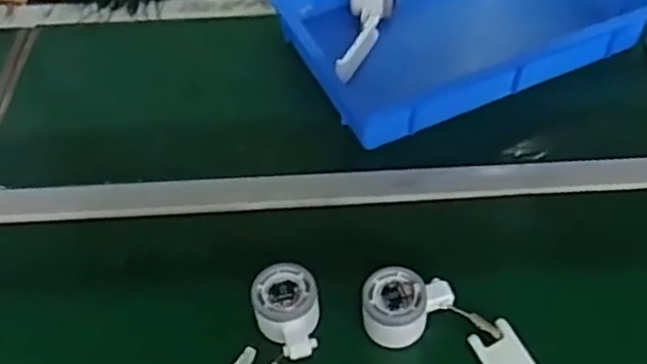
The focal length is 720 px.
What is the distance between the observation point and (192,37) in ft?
3.079

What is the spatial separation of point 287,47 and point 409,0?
18.6cm

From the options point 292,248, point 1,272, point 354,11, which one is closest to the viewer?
point 1,272

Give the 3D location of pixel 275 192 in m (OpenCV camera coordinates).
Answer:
(-0.054, 0.011, 0.833)

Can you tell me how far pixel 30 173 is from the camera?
85.2cm

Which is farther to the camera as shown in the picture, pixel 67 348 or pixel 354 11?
pixel 354 11

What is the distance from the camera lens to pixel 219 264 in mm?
825

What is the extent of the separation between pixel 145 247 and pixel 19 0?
0.444 metres

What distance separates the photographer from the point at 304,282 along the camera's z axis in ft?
2.190

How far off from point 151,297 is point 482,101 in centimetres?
43.8

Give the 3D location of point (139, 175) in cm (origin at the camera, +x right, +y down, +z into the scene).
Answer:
(-21.8, -0.8, 87.5)

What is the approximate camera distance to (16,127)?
0.866 meters

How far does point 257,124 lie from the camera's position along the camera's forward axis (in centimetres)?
91.3

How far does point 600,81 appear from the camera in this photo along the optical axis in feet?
2.849

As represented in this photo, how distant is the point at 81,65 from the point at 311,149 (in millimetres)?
291

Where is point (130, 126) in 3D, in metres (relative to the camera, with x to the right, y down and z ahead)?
(-0.230, -0.067, 0.880)

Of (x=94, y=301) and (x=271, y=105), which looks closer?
(x=94, y=301)

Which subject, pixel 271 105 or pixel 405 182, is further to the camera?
pixel 271 105

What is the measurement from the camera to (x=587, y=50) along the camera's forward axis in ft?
2.805

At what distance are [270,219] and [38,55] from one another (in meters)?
0.353

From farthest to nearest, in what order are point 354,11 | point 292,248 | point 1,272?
point 354,11, point 292,248, point 1,272

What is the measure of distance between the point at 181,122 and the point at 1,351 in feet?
1.049

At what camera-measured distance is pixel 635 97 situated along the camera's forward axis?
851 mm
